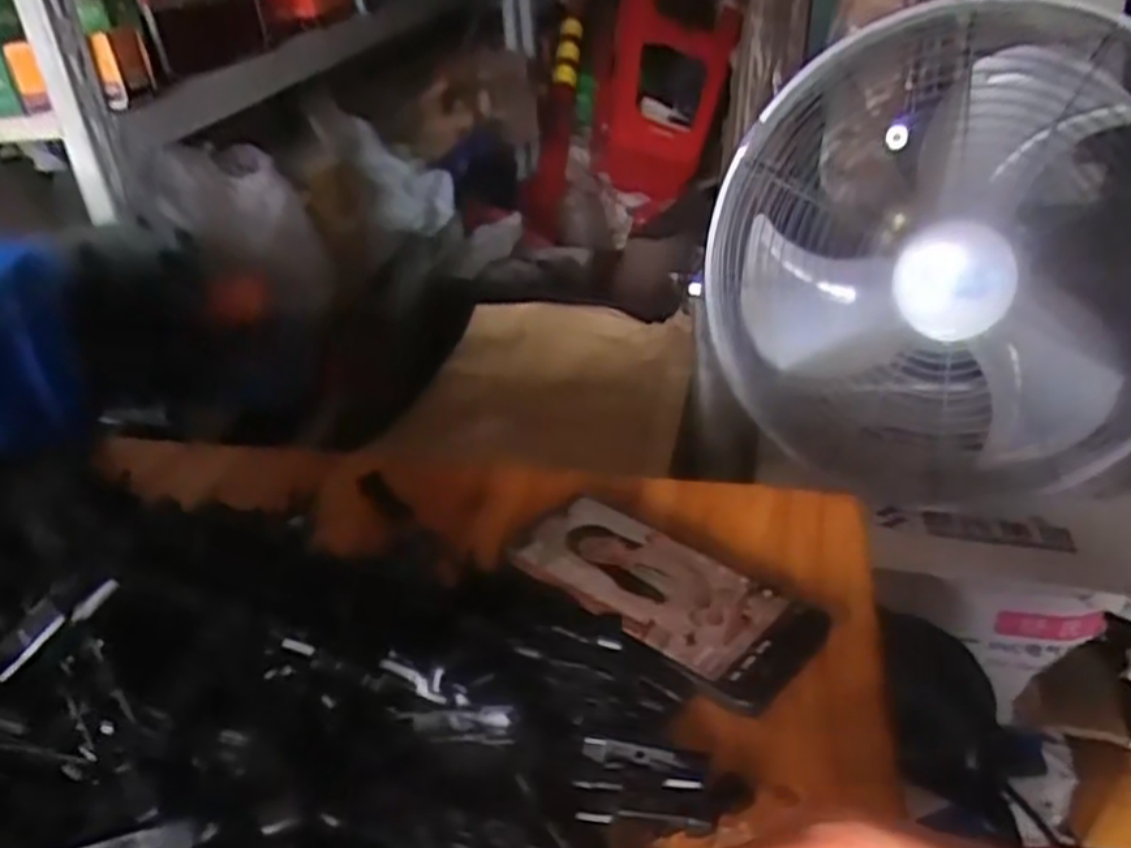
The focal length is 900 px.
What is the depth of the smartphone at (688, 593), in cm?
45.6
